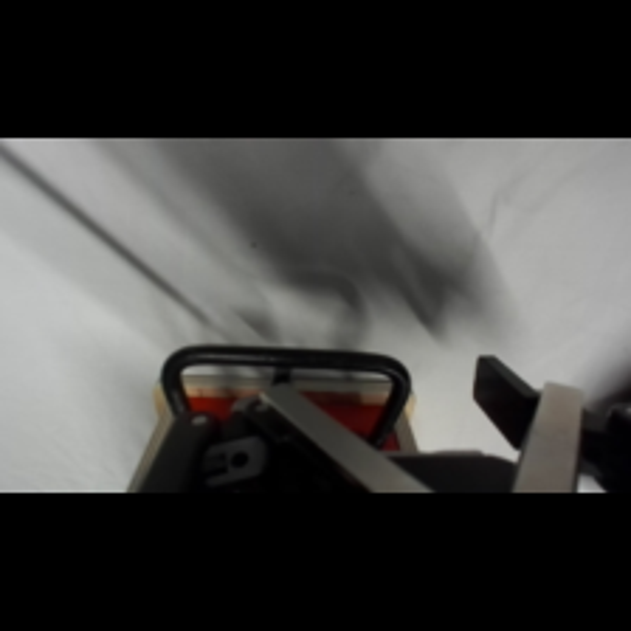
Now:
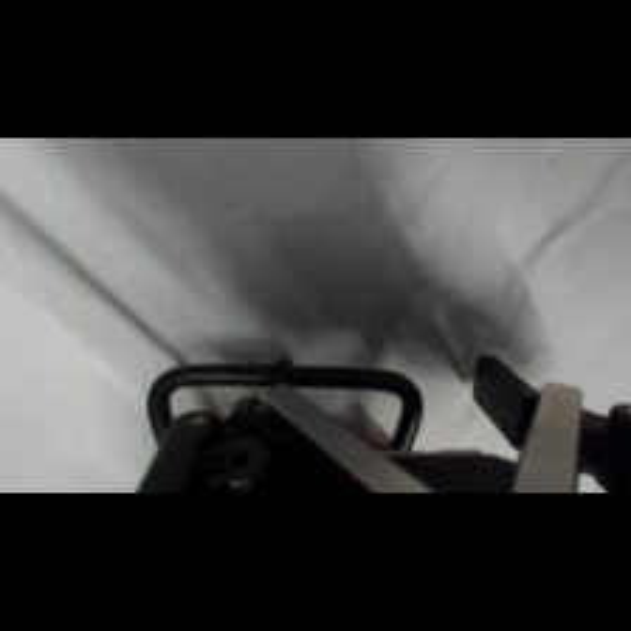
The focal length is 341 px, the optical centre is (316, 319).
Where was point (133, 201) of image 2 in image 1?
out of view
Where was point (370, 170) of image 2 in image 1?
out of view
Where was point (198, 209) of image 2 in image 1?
out of view
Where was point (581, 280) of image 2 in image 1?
out of view
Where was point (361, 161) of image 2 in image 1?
out of view
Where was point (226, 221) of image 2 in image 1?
out of view
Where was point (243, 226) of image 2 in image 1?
out of view
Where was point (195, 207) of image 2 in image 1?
out of view
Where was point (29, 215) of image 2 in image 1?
out of view
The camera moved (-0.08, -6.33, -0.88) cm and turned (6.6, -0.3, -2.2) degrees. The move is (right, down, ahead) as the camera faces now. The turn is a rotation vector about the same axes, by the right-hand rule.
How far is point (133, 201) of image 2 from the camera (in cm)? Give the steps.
In image 1: out of view, so can't triangulate
Depth by eye ≈ 12.5 cm
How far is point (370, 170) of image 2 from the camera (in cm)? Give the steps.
In image 1: out of view, so can't triangulate
Depth by eye ≈ 12.2 cm
